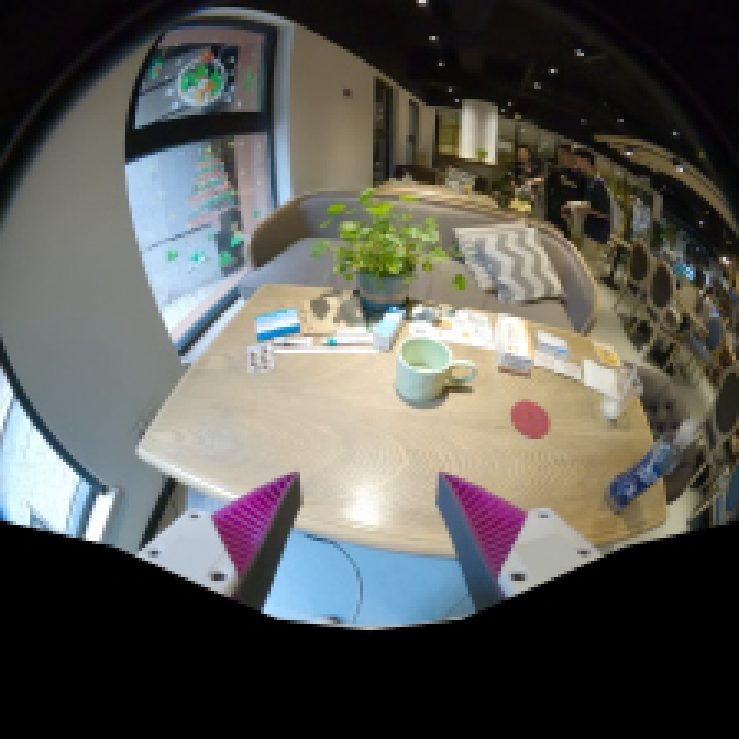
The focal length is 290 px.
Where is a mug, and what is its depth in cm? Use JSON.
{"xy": [423, 377], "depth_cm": 48.4}
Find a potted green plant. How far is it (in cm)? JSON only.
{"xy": [387, 252], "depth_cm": 59.1}
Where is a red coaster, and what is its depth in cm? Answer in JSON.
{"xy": [529, 420], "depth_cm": 50.0}
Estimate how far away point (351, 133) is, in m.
2.158
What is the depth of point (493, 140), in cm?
347.2
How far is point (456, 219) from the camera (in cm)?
140.8
